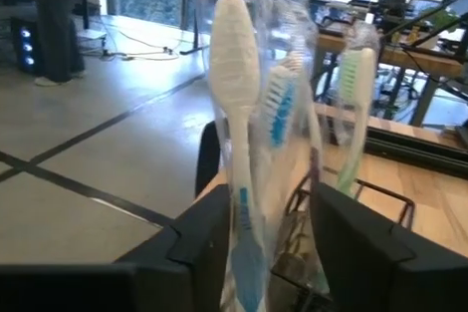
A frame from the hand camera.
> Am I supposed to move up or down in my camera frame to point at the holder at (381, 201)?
down
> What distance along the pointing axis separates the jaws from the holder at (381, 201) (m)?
0.249
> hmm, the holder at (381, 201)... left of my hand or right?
right
